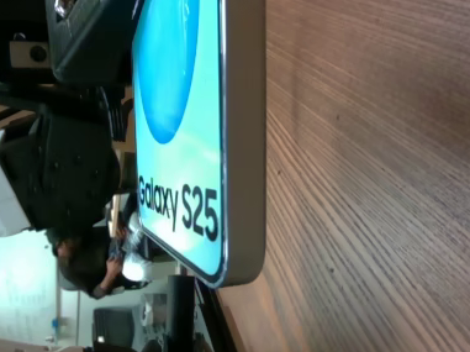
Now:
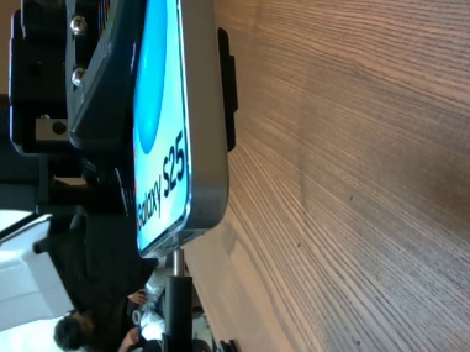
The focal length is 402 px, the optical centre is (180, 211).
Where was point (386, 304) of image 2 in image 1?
[364, 229]
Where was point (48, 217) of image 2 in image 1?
[5, 126]
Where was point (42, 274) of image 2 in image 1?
out of view
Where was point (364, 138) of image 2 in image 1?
[357, 49]
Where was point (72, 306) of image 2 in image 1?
[27, 223]
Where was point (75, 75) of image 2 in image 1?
moved
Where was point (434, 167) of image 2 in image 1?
[432, 75]
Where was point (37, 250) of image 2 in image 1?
out of view
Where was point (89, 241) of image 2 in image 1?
[45, 147]
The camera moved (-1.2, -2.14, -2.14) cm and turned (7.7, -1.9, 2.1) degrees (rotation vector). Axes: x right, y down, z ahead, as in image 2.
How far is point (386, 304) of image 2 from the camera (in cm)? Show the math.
In image 1: (364, 229)
Lens distortion: small
Without the rotation = (364, 229) rotated by (-7.7, 1.9, -2.1) degrees = (385, 277)
Shift in y = 277 - 304 = -27 px
Pixels from centre = 277 - 211 = 66 px
Depth = (focal length * move down - pixels from centre * move ahead) / shift = (402 * (-2.14) - 66 * (-2.14)) / (-27) = (-860.28 - (-141.24)) / (-27) = -719.04 / (-27) = 26.6 cm
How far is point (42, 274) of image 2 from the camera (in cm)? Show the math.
In image 1: out of view, so can't triangulate
Depth by eye ≈ 25.9 cm
